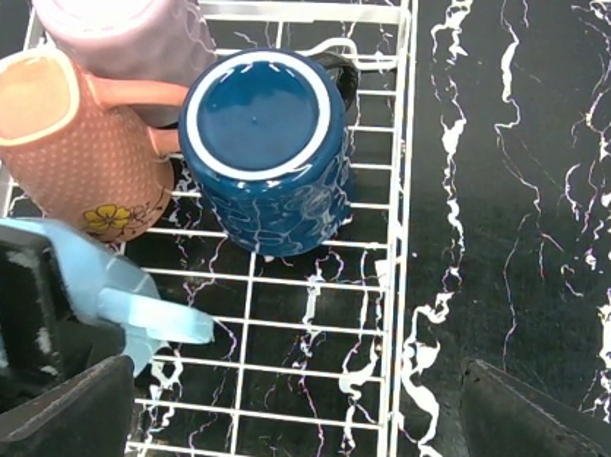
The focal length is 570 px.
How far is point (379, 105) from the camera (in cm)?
41.3
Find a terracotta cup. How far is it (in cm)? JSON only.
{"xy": [79, 149], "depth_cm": 27.7}
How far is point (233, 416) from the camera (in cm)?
37.4
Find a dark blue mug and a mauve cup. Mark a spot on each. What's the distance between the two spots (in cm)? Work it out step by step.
Dark blue mug: pixel (265, 142), depth ≈ 27.3 cm
Mauve cup: pixel (119, 9), depth ≈ 29.7 cm
Gap in the image plane ≈ 10.9 cm
Depth gap = 29.7 - 27.3 = 2.4 cm
Distance = sqrt(gap in the image plane^2 + depth gap^2) = sqrt(10.9^2 + 2.4^2) = 11.2 cm
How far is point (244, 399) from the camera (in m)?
0.376
